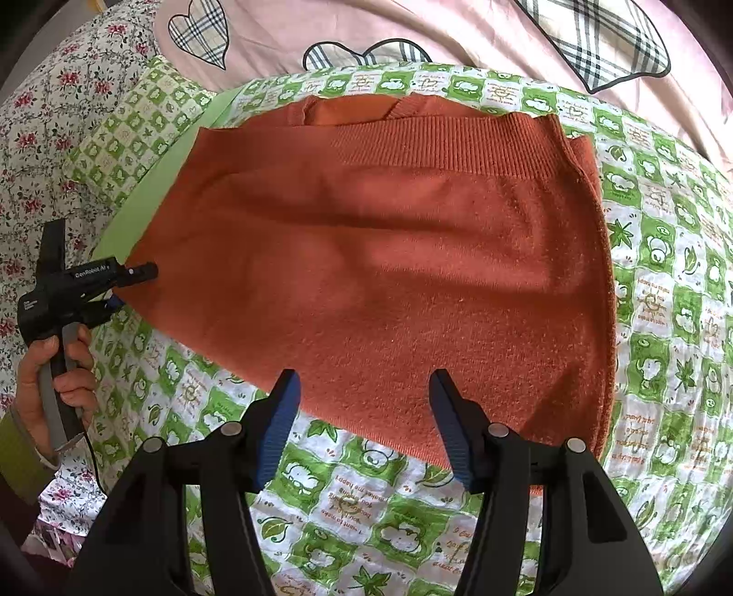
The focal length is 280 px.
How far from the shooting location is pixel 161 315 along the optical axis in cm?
21.5

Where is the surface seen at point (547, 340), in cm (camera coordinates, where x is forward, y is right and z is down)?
(13.3, 10.1, 2.1)

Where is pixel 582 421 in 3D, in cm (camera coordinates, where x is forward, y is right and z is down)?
(10.7, 11.5, 6.2)

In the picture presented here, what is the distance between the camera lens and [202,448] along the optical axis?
64mm

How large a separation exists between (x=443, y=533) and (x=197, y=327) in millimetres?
228

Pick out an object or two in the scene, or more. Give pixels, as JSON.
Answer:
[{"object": "ribbed hem band", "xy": [451, 146]}, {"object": "green-and-white checked printed quilt", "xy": [664, 293]}]

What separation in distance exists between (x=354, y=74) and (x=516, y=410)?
39.0cm

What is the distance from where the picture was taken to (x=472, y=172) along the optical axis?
0.622 ft

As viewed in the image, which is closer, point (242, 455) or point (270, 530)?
point (242, 455)

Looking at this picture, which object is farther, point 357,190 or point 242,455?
point 357,190

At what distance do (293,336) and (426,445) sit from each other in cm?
10.3

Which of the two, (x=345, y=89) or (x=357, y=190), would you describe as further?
(x=345, y=89)

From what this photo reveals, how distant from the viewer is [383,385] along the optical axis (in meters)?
0.153

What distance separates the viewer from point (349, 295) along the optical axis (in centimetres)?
17.8

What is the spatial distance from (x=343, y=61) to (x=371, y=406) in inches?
17.01

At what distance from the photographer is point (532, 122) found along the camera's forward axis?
17.0 cm

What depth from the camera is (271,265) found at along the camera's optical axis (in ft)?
0.653

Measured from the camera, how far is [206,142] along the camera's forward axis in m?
0.279
